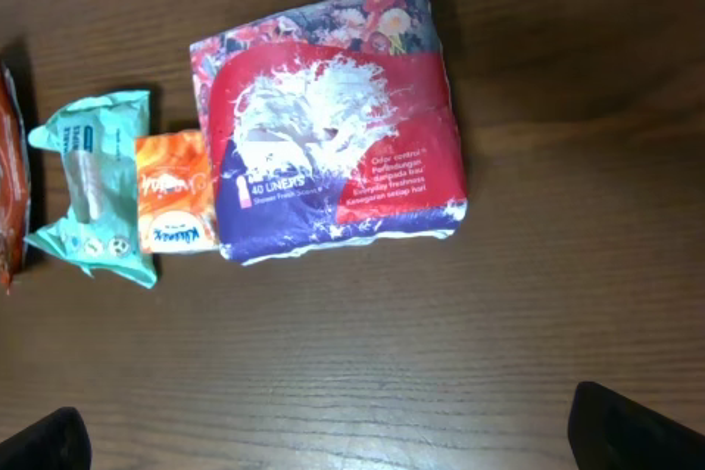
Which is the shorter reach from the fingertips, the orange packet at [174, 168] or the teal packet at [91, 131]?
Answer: orange packet
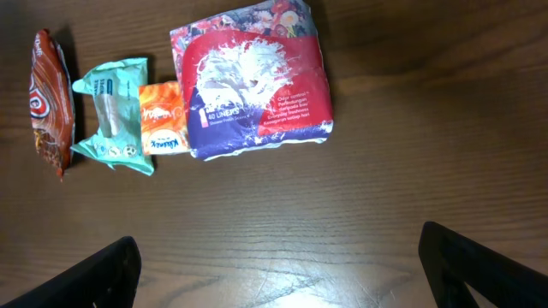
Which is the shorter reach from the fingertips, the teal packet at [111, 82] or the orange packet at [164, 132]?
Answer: orange packet
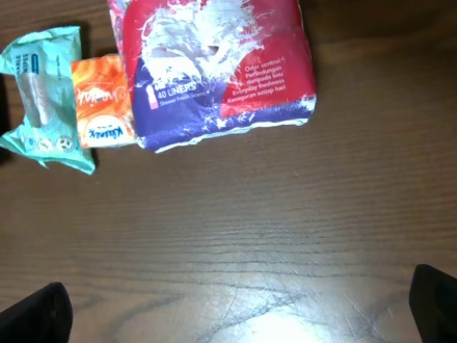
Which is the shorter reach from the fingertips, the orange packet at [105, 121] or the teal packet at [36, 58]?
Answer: orange packet
